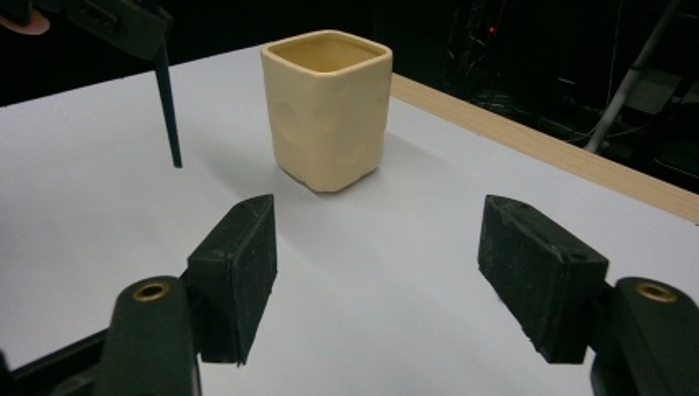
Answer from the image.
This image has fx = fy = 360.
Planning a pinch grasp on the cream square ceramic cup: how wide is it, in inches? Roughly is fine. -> Approximately 4 inches.
